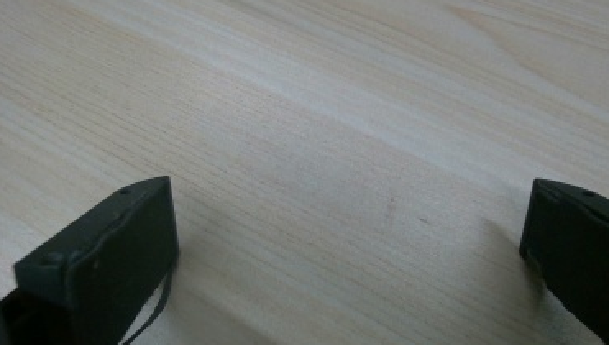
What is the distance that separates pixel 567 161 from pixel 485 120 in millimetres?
27

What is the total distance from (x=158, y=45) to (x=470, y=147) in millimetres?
117

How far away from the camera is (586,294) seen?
67 millimetres

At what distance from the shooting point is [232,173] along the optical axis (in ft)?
0.363

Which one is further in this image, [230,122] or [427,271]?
[230,122]

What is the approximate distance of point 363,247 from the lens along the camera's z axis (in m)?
0.100

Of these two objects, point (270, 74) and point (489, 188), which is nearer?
point (489, 188)

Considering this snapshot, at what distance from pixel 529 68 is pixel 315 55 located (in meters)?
0.076

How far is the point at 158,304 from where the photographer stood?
9.5 cm

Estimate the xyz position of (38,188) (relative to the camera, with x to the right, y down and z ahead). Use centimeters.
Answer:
(-8.1, 0.5, 11.1)

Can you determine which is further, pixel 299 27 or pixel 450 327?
pixel 299 27

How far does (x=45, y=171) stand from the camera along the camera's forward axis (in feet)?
0.372

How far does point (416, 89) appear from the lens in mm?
121

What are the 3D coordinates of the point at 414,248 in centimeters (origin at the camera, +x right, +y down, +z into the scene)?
(3.1, 2.1, 9.9)

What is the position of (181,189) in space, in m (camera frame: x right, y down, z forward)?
(-0.037, 0.005, 0.109)

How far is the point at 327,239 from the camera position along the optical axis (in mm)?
101

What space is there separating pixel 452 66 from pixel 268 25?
0.070m

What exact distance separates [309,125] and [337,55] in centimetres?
3.2

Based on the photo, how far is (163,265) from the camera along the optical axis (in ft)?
0.268

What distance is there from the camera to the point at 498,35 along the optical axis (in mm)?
130

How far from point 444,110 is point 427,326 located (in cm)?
6.7
